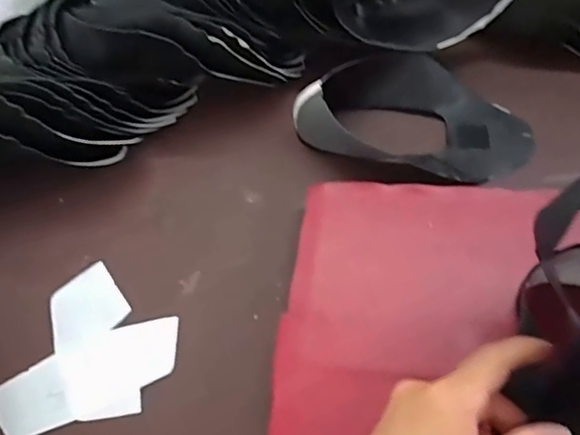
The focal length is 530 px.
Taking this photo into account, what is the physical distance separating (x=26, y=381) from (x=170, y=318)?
0.11 m

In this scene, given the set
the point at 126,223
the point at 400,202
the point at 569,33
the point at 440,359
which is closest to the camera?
the point at 440,359

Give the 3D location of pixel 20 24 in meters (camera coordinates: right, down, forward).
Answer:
(-0.258, -0.188, 0.529)

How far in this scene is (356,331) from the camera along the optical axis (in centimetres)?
37.7

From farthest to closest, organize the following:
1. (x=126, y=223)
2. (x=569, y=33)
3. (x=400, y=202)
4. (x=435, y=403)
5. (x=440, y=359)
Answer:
1. (x=569, y=33)
2. (x=126, y=223)
3. (x=400, y=202)
4. (x=440, y=359)
5. (x=435, y=403)

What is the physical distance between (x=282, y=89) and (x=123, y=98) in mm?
164

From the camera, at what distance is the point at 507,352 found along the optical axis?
26.5cm

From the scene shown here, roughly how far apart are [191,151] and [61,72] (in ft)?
0.45

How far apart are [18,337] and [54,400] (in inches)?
2.47

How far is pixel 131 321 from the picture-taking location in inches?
16.96

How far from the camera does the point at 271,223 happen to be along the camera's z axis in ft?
1.56

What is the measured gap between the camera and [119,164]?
0.54 meters

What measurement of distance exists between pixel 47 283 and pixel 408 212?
0.30m

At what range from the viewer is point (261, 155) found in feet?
1.70

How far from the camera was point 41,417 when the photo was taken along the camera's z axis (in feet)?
1.27

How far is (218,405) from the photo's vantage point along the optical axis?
0.39 m

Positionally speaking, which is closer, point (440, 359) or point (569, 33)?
point (440, 359)

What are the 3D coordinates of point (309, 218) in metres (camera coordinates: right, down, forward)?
(0.018, 0.000, 0.444)

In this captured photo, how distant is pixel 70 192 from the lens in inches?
20.63

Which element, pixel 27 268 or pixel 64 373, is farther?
pixel 27 268

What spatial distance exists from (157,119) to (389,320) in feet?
1.02

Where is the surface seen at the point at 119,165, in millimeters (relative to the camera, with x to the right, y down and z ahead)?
(-166, -52, 537)

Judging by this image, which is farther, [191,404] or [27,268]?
[27,268]
